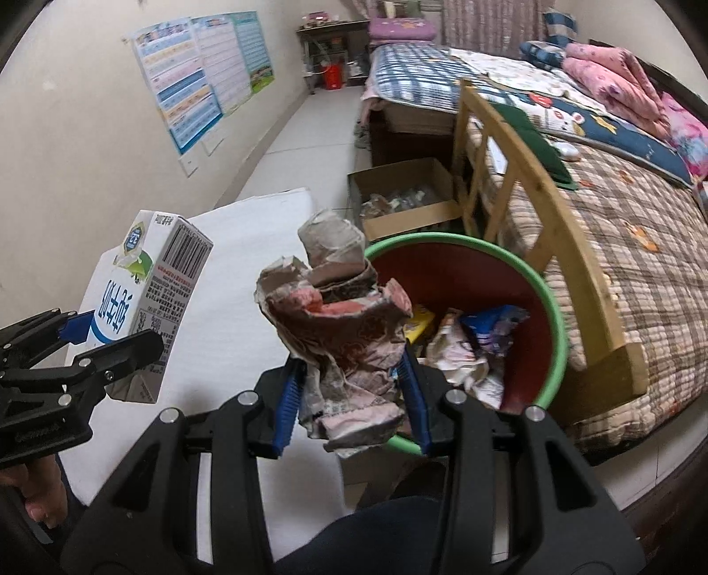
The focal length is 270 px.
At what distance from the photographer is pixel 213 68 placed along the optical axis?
892mm

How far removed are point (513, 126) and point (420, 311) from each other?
0.531 metres

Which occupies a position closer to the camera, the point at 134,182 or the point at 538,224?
the point at 538,224

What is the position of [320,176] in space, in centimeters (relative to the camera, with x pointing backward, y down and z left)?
(-126.4, -49.5, 15.6)

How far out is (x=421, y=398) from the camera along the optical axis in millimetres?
79

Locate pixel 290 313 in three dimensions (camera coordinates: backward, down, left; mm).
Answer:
(-92, 12, 21)

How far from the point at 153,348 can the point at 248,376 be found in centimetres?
16.8

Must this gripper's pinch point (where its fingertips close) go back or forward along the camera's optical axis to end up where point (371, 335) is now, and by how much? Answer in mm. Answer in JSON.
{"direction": "back", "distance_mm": 27}

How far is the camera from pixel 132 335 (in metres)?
0.100

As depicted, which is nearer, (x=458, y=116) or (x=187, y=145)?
(x=458, y=116)

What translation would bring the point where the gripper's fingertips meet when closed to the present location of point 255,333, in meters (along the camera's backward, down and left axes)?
(-0.162, 0.027, 0.110)

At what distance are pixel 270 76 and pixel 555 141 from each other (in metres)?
1.779

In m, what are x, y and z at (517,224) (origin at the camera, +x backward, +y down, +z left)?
(-0.393, -0.089, -0.278)

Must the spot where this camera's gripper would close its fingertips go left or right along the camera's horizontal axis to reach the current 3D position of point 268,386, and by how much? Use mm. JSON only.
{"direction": "left", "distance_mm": 30}

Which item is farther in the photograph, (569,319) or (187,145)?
(187,145)

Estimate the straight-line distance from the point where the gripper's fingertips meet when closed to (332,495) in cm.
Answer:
16.9

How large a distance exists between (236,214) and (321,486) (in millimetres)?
413

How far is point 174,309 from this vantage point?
131mm

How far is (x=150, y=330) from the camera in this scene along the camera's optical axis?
4.33 inches

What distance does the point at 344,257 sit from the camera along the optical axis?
0.094 m

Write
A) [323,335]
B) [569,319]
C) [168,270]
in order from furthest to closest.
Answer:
[569,319] → [168,270] → [323,335]

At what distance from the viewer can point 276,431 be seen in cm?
6.8

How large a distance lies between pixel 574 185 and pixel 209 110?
139.6cm

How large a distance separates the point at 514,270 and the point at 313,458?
28.8 cm

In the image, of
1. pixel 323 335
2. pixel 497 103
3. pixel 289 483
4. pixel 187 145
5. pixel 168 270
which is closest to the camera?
pixel 323 335

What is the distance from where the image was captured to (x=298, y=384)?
94 millimetres

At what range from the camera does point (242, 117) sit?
1.231 meters
